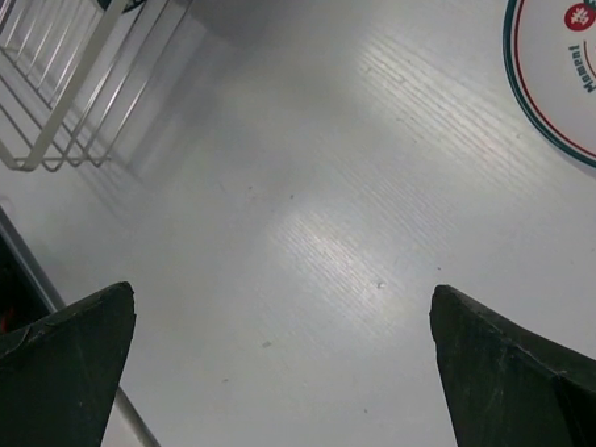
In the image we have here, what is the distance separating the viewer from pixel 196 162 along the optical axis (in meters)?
0.50

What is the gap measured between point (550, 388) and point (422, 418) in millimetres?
327

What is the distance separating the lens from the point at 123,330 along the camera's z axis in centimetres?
14.1

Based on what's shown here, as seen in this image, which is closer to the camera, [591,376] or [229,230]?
[591,376]

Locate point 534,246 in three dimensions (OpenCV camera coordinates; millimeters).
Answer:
(159, 16, 346)

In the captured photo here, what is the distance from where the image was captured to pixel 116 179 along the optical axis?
0.56 metres

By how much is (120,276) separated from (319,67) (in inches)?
11.80

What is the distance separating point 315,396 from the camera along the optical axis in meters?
0.42

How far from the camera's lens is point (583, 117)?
0.34m

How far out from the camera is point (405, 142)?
0.40 metres

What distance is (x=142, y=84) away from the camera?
0.54m

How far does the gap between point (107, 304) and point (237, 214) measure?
34.6cm

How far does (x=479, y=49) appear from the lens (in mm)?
373

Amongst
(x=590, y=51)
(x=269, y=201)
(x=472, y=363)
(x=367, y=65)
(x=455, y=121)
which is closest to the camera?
(x=472, y=363)

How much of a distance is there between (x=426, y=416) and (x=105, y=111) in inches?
17.59

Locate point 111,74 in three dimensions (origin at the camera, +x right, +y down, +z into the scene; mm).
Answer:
(-205, -164, 567)

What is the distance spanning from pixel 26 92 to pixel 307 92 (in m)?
0.40

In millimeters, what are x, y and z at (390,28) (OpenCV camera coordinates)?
(73, -154, 409)

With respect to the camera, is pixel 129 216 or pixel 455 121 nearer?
pixel 455 121

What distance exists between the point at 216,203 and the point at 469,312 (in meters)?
0.39

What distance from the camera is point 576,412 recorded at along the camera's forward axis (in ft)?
0.23

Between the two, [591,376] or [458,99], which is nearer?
[591,376]

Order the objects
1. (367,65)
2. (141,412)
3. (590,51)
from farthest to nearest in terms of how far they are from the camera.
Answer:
(141,412), (367,65), (590,51)
